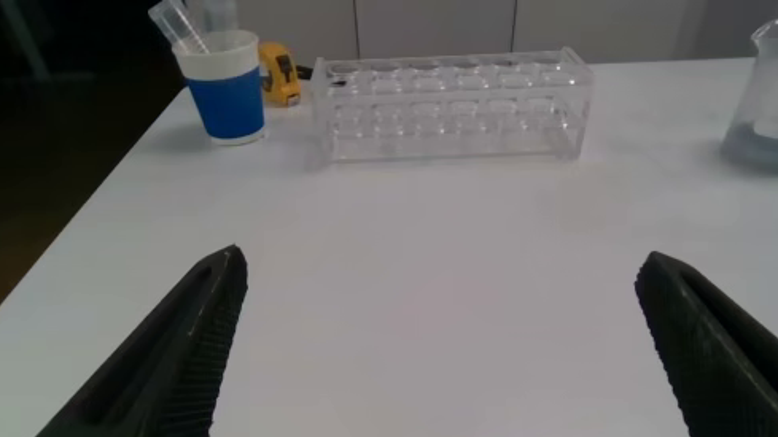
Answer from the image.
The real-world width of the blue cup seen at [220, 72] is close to 2.5 inches.
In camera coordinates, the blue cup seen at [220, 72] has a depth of 18.2 inches.
